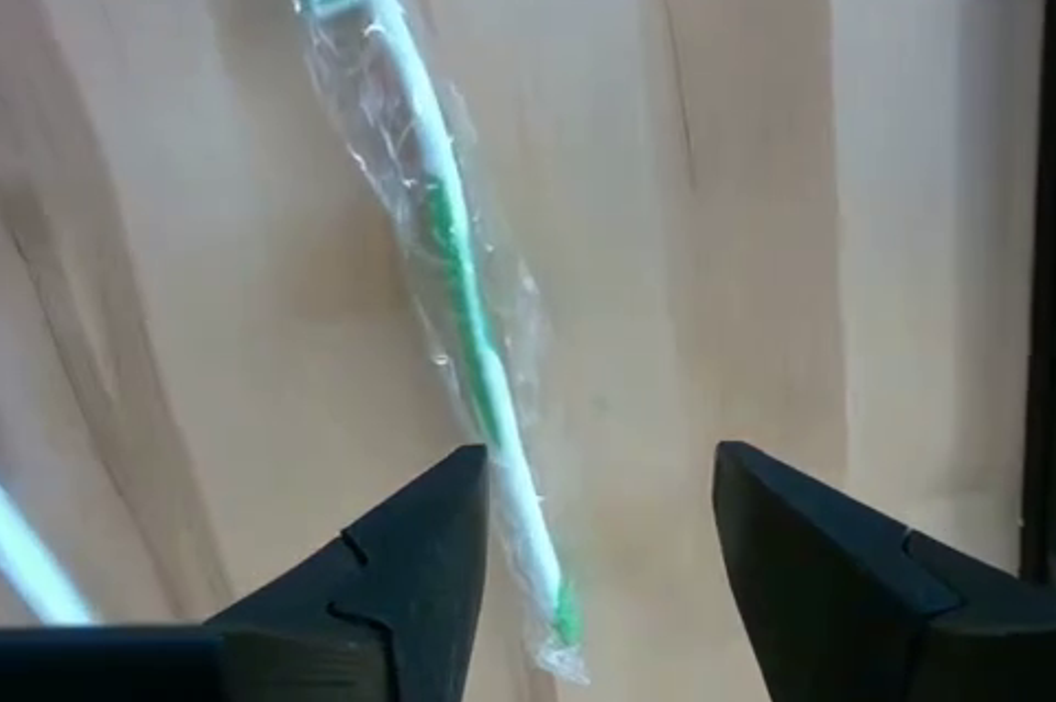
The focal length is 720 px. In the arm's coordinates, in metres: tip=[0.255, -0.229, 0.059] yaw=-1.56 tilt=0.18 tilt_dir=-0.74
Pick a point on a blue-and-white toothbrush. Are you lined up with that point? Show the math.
Blue-and-white toothbrush: pixel (9, 542)
Going straight down, the gripper lands at: (560, 372)
Offset right in the image ≈ -0.124 m
Offset up in the image ≈ -0.033 m
Image right, in the arm's axes = (cos(yaw), sin(yaw)) = (cos(-1.56), sin(-1.56)) = (0.011, -1.000)
Image up, in the arm's axes = (-sin(yaw), cos(yaw)) = (1.000, 0.011)
Move = offset right · image right + offset up · image up = -0.124 · (0.011, -1.000) + (-0.033) · (1.000, 0.011) = (-0.034, 0.124) m
Goal = tip + move = (0.255, -0.229) + (-0.034, 0.124) = (0.221, -0.105) m
Distance to move = √((-0.034)² + 0.124²) = 0.129 m
Lined up (within 0.02 m)? 0.129 ≥ 0.02, so no
